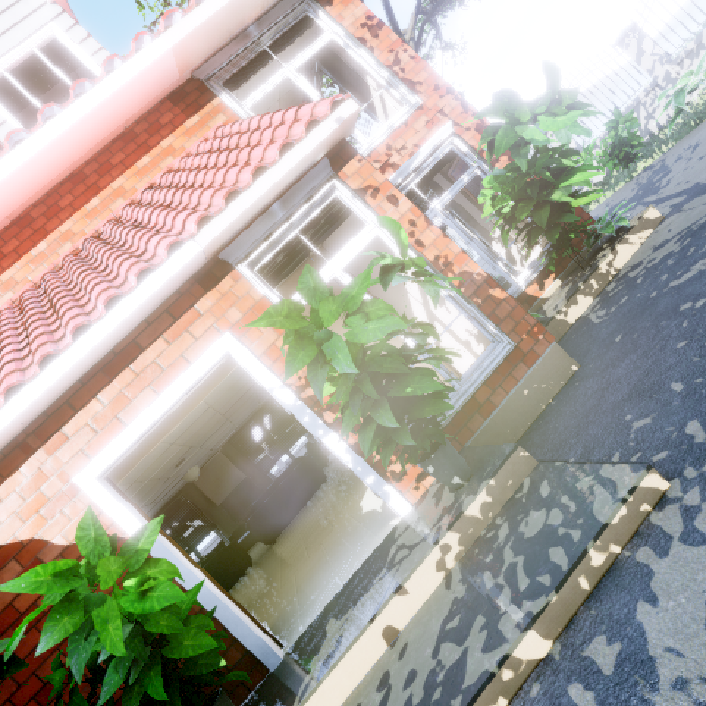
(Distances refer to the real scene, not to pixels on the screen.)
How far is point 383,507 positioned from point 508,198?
419cm

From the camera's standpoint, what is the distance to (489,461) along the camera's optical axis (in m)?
3.43

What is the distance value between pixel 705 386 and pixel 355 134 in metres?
5.97

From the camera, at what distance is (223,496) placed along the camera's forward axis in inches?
585

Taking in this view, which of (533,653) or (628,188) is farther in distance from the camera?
(628,188)

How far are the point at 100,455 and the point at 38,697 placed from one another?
6.15ft

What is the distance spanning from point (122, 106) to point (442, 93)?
15.1ft

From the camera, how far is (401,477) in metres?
4.09

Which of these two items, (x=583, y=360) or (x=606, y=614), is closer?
(x=606, y=614)

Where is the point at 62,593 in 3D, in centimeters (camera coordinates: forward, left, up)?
(233, 155, -128)

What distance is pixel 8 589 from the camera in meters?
2.13

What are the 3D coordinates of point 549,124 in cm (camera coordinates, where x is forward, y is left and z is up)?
(547, -213, 246)

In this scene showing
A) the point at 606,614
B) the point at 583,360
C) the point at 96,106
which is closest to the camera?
the point at 606,614

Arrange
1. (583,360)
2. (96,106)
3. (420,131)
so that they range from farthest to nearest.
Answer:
(420,131)
(96,106)
(583,360)

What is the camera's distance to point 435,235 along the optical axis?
4670mm

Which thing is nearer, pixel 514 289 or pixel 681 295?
pixel 681 295

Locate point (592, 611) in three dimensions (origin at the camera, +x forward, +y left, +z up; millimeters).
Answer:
(2043, -1067, -1160)

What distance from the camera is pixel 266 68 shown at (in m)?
8.31

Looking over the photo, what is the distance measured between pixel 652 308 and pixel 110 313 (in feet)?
15.2

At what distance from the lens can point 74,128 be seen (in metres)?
5.98

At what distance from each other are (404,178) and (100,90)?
162 inches

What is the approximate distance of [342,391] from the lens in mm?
3098

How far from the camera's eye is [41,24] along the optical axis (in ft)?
22.3
